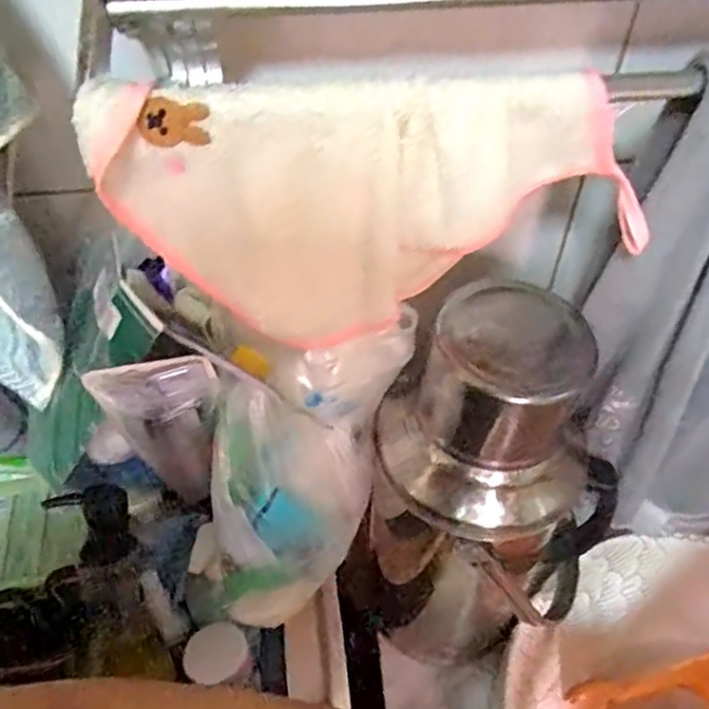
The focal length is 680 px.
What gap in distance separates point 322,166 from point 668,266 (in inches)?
7.92

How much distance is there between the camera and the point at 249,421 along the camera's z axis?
1.288ft

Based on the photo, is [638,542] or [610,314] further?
[638,542]

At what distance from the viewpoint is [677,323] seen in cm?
39.5

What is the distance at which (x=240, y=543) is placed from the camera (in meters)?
0.422

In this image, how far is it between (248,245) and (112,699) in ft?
0.728

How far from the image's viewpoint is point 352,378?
420mm

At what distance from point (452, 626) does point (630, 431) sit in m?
0.291

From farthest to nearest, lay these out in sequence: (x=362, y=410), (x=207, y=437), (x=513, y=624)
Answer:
(x=513, y=624) → (x=362, y=410) → (x=207, y=437)

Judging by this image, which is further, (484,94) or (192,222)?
(192,222)

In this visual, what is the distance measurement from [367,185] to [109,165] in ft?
0.379

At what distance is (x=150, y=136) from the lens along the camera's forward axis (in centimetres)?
28.4

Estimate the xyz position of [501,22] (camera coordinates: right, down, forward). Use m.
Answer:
(0.088, -0.200, 0.409)

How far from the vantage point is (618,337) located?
1.421 ft

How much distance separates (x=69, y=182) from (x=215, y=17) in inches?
6.83

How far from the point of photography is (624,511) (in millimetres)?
537

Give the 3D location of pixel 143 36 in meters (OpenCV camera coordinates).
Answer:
(-0.101, -0.151, 0.324)

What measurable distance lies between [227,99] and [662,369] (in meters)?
0.304

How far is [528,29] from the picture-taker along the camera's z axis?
1.368 feet

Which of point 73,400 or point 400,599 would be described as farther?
point 400,599

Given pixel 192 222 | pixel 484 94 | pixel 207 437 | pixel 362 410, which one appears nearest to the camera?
pixel 484 94

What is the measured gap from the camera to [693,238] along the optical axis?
35.7 cm

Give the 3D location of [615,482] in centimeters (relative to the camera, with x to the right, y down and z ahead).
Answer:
(19.8, 9.7, 51.5)
